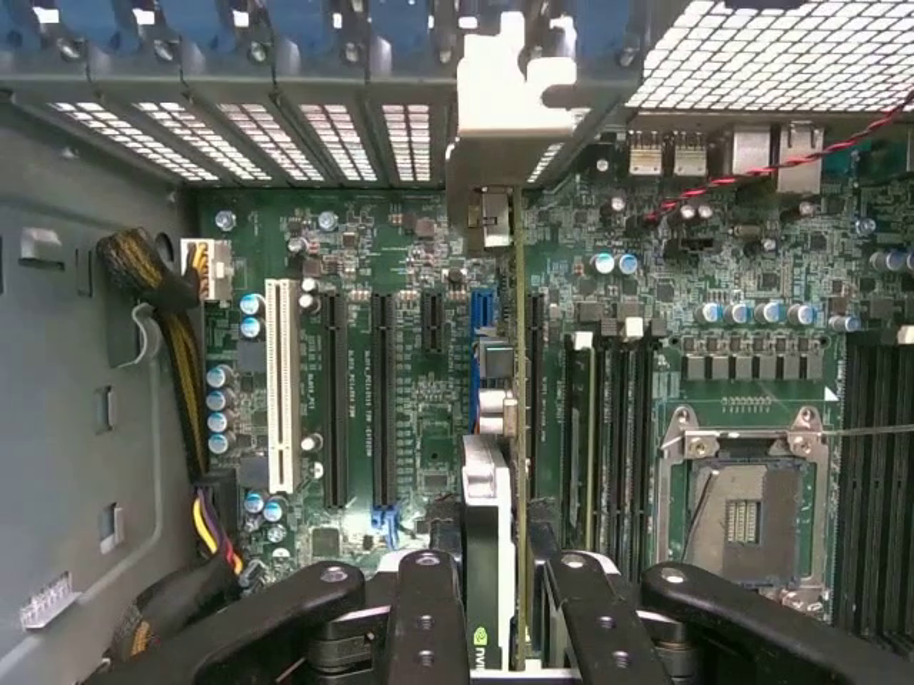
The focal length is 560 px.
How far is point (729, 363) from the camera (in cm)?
23.6
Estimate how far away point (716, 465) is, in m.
0.24
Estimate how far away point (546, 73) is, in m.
0.12
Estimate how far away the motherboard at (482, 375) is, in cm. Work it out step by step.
Physical size: about 27.3 cm
Opposite edges: (207, 366), (845, 388)
Size in pixels = sqrt((845 - 207)^2 + (388 - 366)^2) = 638 px
Distance = focal length * physical size / size in pixels = 560 * 27.3 / 638 = 24.0 cm
